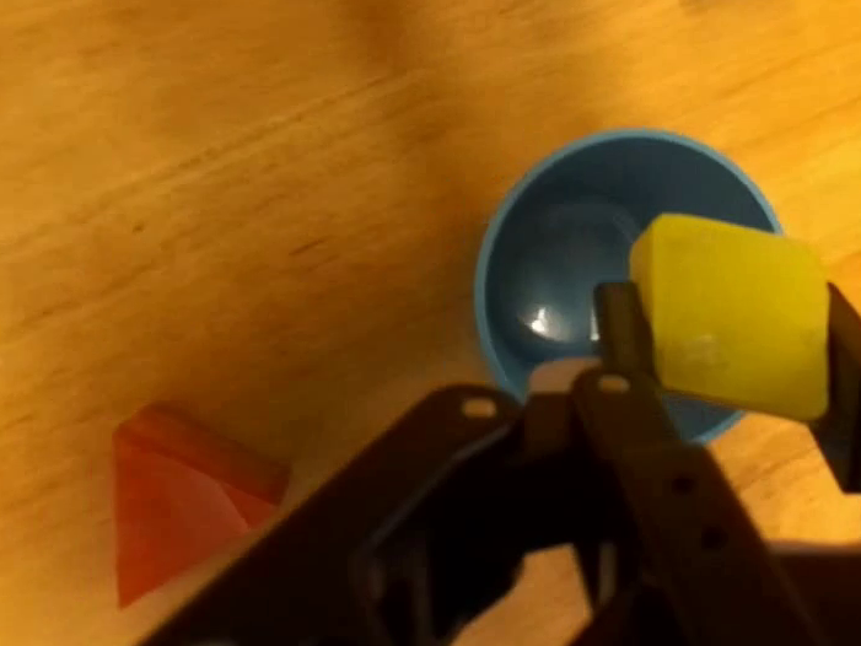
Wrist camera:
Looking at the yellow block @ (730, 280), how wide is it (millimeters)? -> 31 millimeters
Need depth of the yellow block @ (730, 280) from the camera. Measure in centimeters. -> 15.3 centimeters
